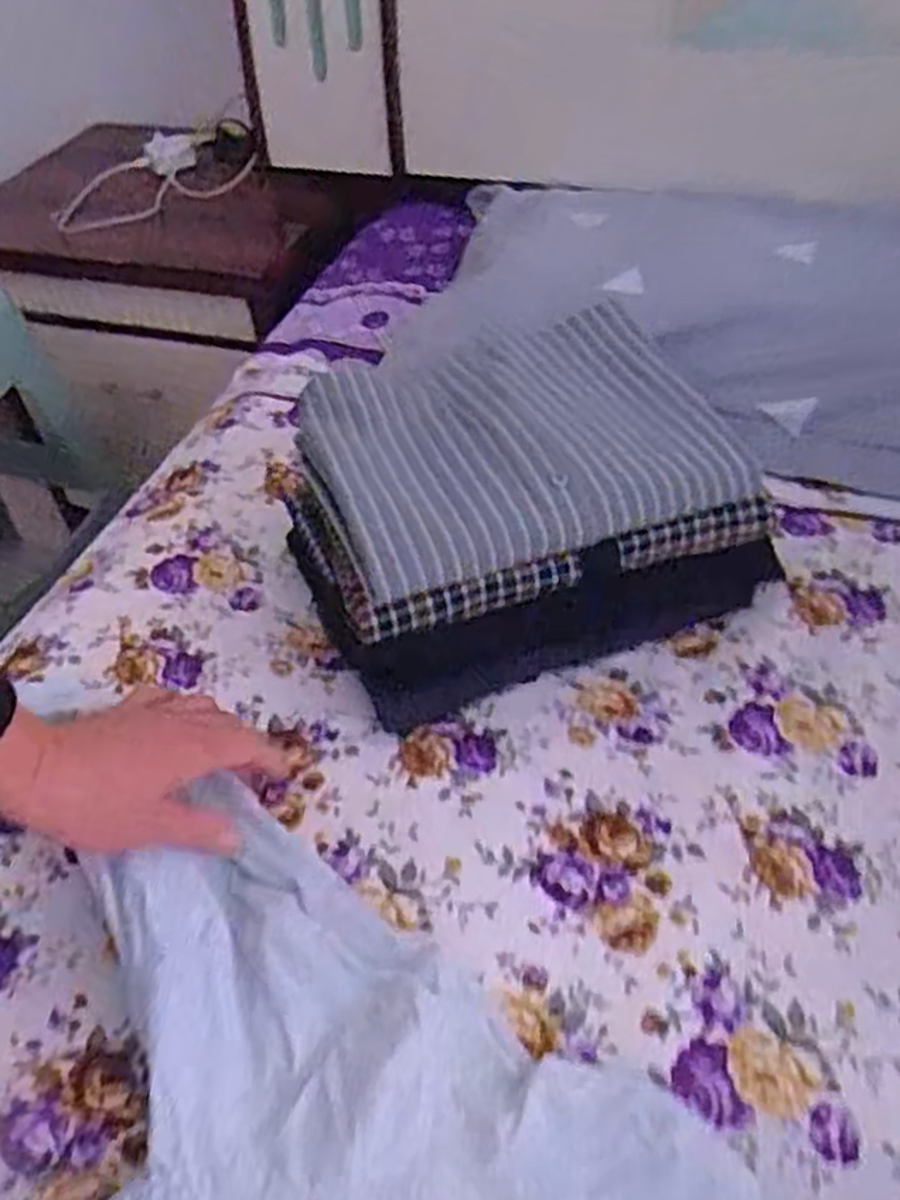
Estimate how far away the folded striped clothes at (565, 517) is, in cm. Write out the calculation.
Opposite edges: (308, 589), (735, 432)
Actual size ≈ 29.7 cm
Apparent size = √((735 - 308)² + (589 - 432)²) = 455 px
Focal length ≈ 950 px
Depth = focal length · actual size / apparent size = 950 · 29.7 / 455 = 62.0 cm
